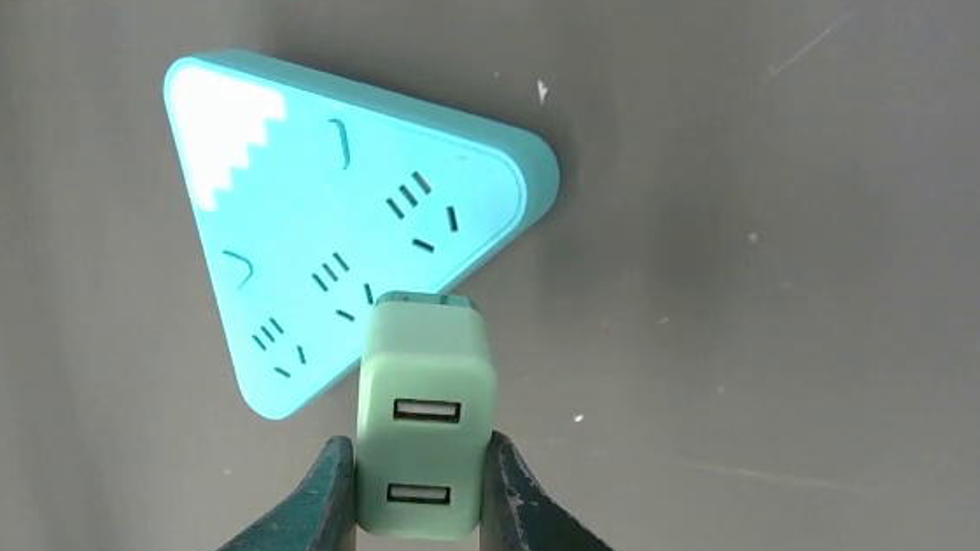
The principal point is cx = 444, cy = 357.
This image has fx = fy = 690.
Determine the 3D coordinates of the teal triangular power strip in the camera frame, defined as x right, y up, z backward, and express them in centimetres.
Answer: [-3.2, 5.2, -21.7]
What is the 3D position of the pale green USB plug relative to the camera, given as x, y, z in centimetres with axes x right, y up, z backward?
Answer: [-0.3, -0.4, -12.5]
